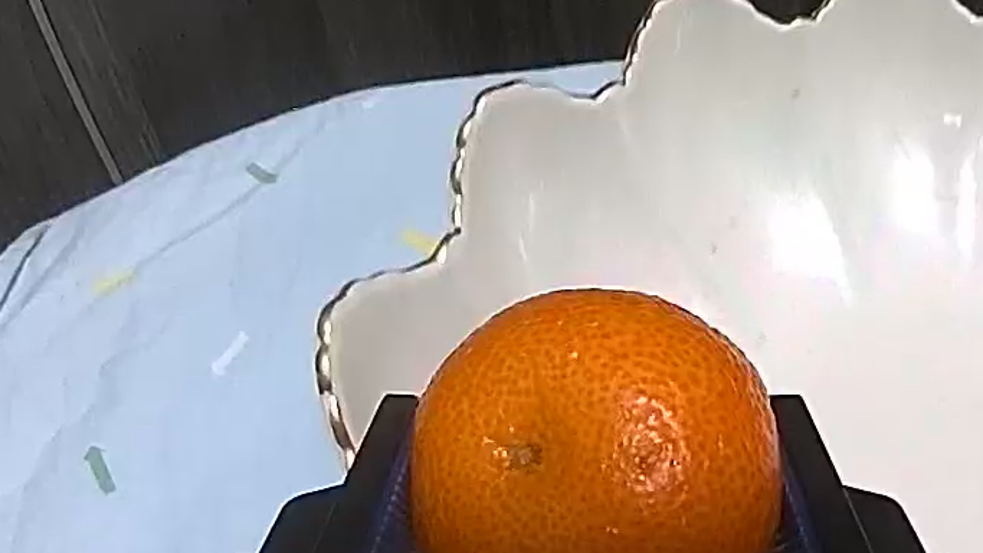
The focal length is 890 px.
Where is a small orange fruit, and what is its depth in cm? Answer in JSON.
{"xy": [596, 496], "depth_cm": 8.6}
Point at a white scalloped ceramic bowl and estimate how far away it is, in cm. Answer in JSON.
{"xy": [979, 235], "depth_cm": 23.2}
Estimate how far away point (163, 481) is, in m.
0.198
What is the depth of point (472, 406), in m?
0.095
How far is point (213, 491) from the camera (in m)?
0.197
